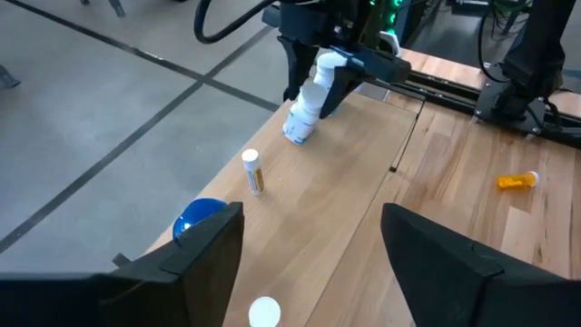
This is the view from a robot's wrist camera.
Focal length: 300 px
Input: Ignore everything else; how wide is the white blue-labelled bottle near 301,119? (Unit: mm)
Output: 40
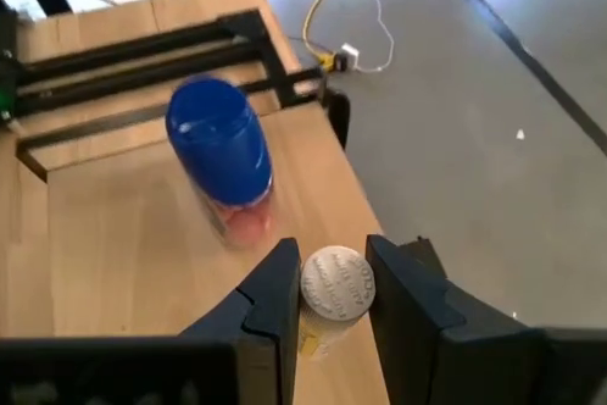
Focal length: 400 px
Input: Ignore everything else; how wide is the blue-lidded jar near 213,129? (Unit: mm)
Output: 38
